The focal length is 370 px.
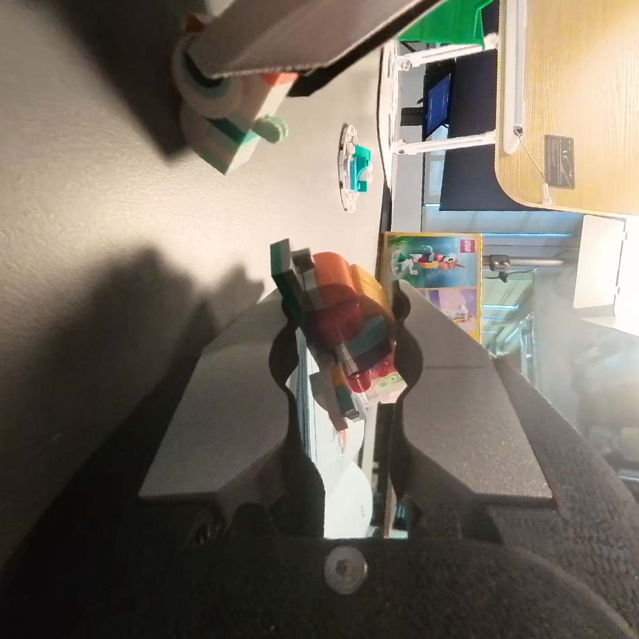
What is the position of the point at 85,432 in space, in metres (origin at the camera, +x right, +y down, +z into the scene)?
(-0.044, 0.021, 0.074)

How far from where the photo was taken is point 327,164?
8.95 inches

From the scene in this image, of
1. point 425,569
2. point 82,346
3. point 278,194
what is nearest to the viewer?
point 425,569

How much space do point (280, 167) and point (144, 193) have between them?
0.278 ft

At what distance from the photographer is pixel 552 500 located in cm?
6.0

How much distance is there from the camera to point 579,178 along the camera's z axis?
434mm

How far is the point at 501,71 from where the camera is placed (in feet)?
1.45

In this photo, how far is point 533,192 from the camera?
43.1 cm

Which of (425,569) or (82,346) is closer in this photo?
(425,569)

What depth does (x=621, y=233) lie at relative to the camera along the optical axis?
2.089ft

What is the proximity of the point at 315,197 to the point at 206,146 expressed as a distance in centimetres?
11.8

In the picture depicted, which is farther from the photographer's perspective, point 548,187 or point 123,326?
point 548,187

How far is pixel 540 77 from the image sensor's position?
17.51 inches

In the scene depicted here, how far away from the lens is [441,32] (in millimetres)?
290

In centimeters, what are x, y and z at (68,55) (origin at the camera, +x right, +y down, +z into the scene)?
(-4.2, -4.5, 6.6)

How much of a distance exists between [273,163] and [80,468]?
0.399 ft
